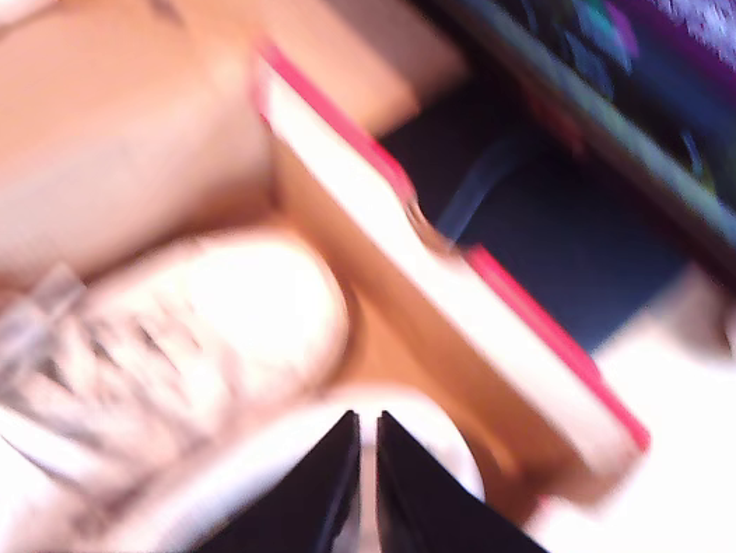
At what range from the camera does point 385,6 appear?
1.420ft

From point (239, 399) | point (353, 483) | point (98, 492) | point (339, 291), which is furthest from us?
point (339, 291)

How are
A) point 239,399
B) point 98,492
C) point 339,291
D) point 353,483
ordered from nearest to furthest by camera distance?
point 353,483 → point 98,492 → point 239,399 → point 339,291

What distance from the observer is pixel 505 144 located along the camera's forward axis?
0.390 m

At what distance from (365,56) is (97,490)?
30.3cm

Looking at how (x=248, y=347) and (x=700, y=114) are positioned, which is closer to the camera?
(x=700, y=114)

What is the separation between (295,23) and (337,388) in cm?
24.5

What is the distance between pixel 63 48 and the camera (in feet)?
1.000

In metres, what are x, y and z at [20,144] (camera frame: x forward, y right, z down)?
(0.226, -0.123, -0.047)

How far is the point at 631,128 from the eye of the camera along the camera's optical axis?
0.765 ft

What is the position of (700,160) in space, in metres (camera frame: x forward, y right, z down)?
(0.221, 0.113, -0.039)

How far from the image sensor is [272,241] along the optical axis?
0.294 meters

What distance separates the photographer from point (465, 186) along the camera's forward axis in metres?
0.372

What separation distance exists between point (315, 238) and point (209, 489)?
13.9 centimetres

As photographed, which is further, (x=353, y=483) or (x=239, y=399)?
(x=239, y=399)

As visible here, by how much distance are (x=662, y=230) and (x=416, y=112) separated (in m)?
0.188

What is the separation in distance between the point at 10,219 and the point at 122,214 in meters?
0.050

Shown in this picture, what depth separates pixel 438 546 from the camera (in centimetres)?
8.0

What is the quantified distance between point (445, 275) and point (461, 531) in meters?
0.155

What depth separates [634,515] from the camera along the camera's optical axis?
1.008 ft

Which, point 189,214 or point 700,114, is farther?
point 189,214

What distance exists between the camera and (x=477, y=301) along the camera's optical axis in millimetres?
227

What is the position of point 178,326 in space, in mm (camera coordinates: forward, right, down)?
(259, -78, 21)
